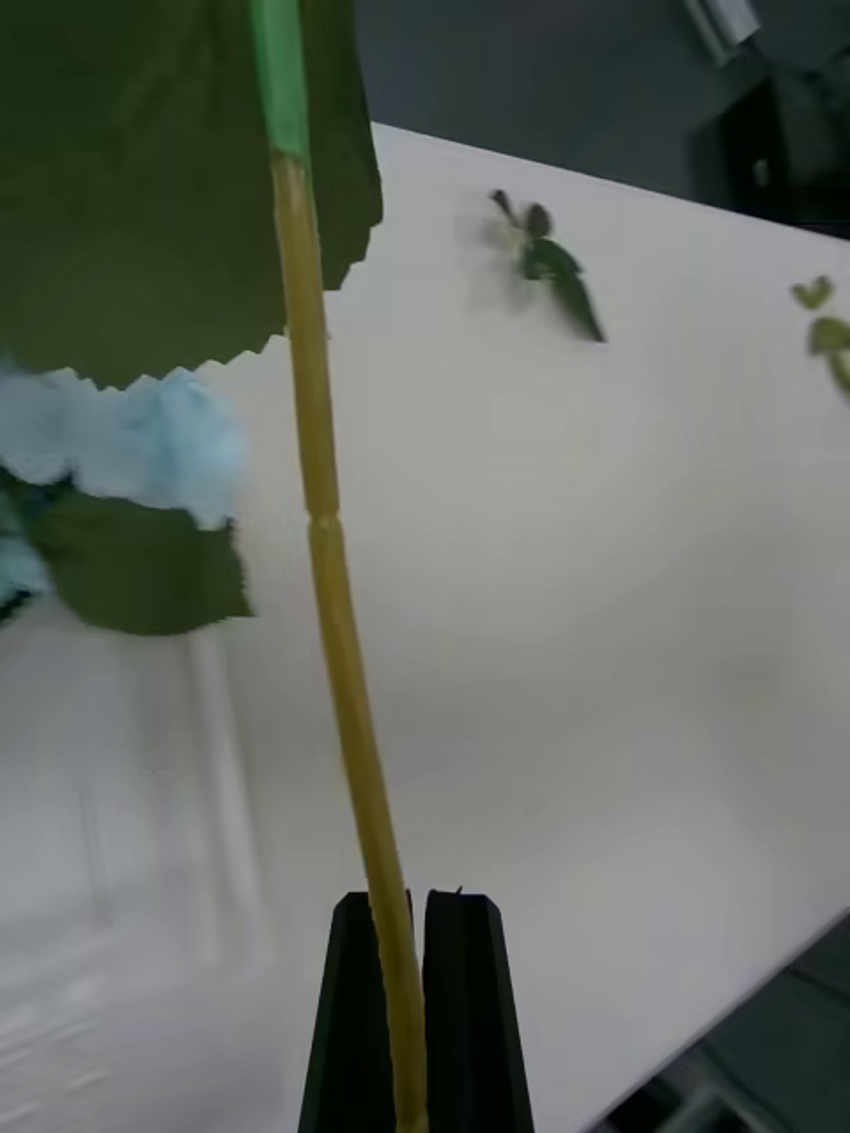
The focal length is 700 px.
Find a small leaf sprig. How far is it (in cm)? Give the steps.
Position in the image: (539, 254)
Edge pixels: (502, 190), (592, 338)
Size in the image = √((592 - 502)² + (338 - 190)²) = 173 px
Actual size ≈ 14.2 cm
Distance from the camera = focal length × actual size / size in the image = 700 × 14.2 / 173 = 57.5 cm
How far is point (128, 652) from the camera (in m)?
0.360
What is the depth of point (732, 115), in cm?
219.1
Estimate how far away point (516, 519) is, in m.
0.521
